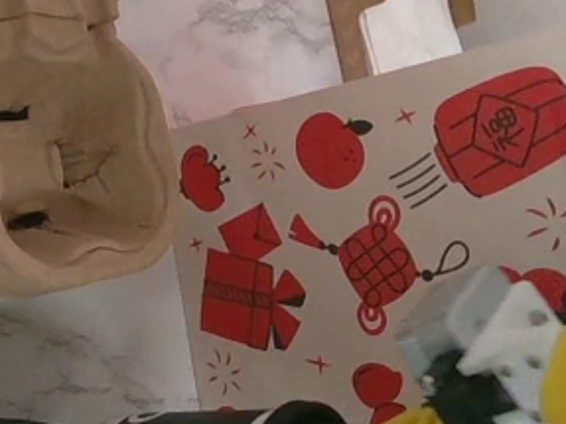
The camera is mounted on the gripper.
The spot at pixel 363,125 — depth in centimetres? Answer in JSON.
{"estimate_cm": 37.5}
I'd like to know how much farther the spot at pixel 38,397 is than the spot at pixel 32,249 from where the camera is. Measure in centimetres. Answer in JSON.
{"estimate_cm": 6.6}
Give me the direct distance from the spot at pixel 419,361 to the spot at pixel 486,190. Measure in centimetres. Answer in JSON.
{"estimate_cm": 12.4}
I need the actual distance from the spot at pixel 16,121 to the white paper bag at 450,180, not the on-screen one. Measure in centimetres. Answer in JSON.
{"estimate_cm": 19.2}
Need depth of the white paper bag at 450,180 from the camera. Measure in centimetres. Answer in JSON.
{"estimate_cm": 35.5}
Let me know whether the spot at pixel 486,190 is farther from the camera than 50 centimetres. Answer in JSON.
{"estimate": false}
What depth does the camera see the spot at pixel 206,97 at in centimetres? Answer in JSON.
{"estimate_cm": 49.0}
